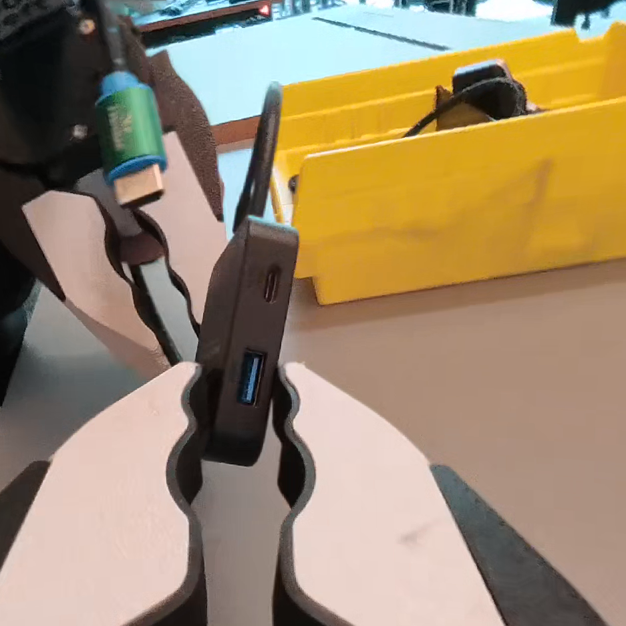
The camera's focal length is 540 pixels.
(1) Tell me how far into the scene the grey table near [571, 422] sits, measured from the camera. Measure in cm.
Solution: 26.7
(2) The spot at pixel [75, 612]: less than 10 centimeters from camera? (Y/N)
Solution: Y
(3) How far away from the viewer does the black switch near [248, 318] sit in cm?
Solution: 12.6
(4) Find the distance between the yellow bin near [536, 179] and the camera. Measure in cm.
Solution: 35.0
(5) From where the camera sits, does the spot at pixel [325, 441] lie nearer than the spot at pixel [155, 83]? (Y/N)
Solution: Y
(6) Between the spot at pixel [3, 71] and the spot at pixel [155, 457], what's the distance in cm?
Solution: 19.5
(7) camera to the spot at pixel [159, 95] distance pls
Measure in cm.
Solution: 22.0
